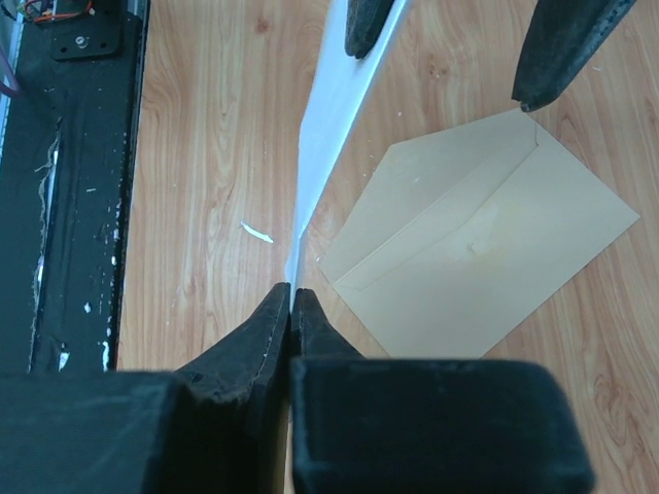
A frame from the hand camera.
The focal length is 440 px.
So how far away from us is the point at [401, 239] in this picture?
about 13.9 inches
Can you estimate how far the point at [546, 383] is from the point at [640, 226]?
about 15.2 inches
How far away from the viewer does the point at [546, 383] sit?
about 1.4 inches
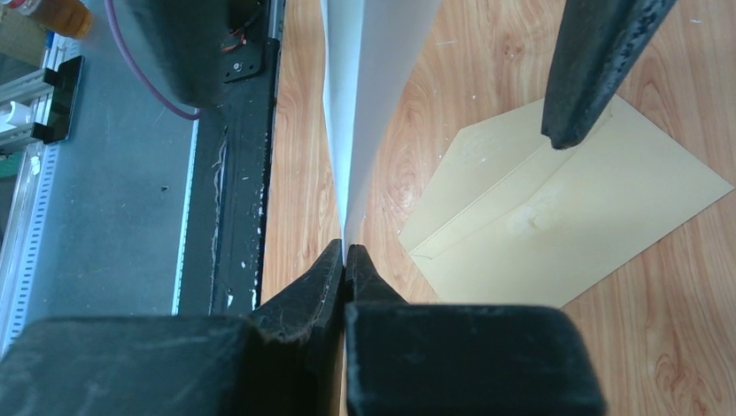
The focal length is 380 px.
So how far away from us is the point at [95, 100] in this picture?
about 25.3 inches
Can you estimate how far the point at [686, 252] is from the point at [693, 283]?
about 0.9 inches
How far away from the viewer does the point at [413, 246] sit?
about 14.1 inches
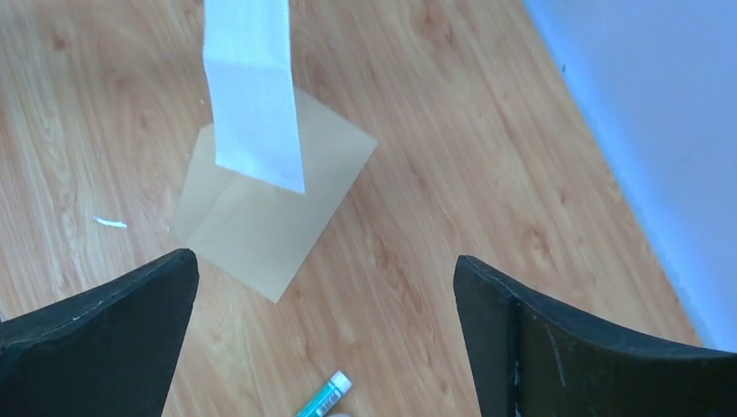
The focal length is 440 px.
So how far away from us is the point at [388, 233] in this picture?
about 19.4 inches
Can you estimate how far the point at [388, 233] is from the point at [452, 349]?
about 5.6 inches
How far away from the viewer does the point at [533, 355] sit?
about 3.5 inches
